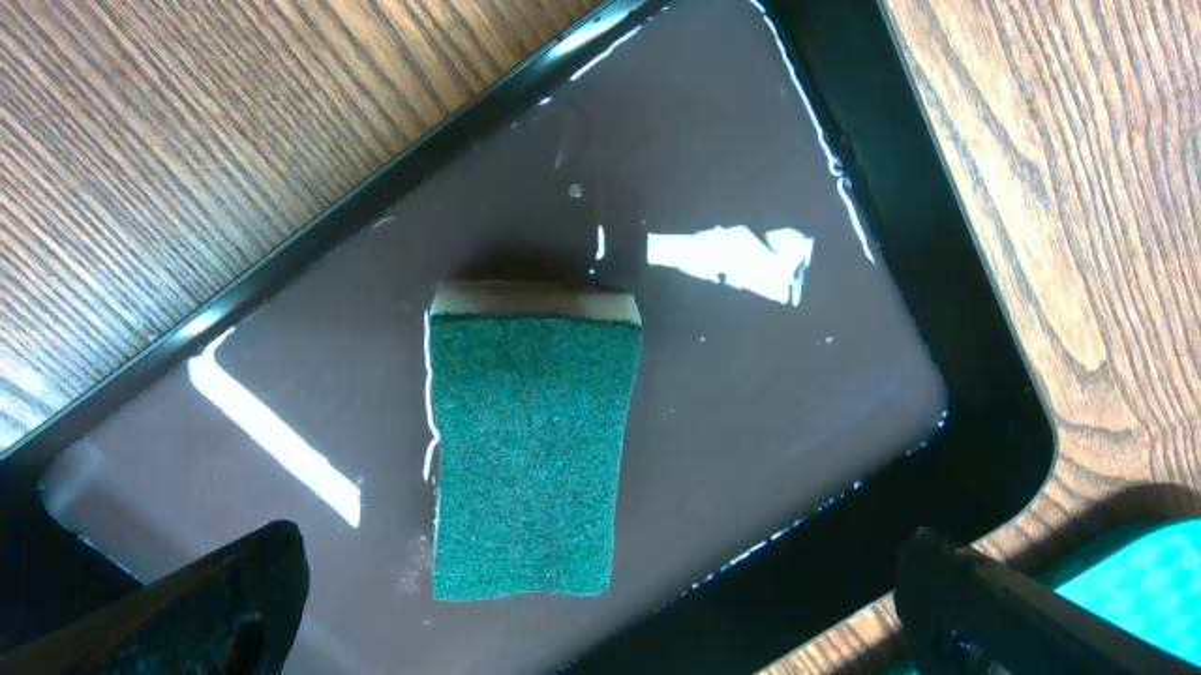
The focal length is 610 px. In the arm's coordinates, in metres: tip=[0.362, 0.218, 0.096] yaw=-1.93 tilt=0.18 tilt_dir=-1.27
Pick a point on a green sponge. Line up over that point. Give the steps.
Green sponge: at (530, 450)
Where the gripper would land: (561, 382)
Error right in the image ≈ -0.009 m
Error up in the image ≈ -0.019 m
Image right, in the arm's axes = (cos(yaw), sin(yaw)) = (cos(-1.93), sin(-1.93)) = (-0.352, -0.936)
Image up, in the arm's axes = (-sin(yaw), cos(yaw)) = (0.936, -0.352)
Move = error right · image right + error up · image up = -0.009 · (-0.352, -0.936) + (-0.019) · (0.936, -0.352) = (-0.015, 0.015) m
New position = tip + move = (0.362, 0.218) + (-0.015, 0.015) = (0.347, 0.233) m
Length of the move = √((-0.015)² + 0.015²) = 0.021 m
Lined up before the move (within 0.02 m)? 0.021 ≥ 0.02, so no
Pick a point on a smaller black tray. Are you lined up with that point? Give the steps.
Smaller black tray: at (882, 282)
Where the gripper would land: (561, 382)
Error right in the image ≈ 0.104 m
Error up in the image ≈ 0.017 m
Image right, in the arm's axes = (cos(yaw), sin(yaw)) = (cos(-1.93), sin(-1.93)) = (-0.352, -0.936)
Image up, in the arm's axes = (-sin(yaw), cos(yaw)) = (0.936, -0.352)
Move = error right · image right + error up · image up = 0.104 · (-0.352, -0.936) + 0.017 · (0.936, -0.352) = (-0.021, -0.103) m
New position = tip + move = (0.362, 0.218) + (-0.021, -0.103) = (0.341, 0.115) m
Length of the move = √((-0.021)² + (-0.103)²) = 0.105 m
Lined up (within 0.02 m)? 0.105 ≥ 0.02, so no
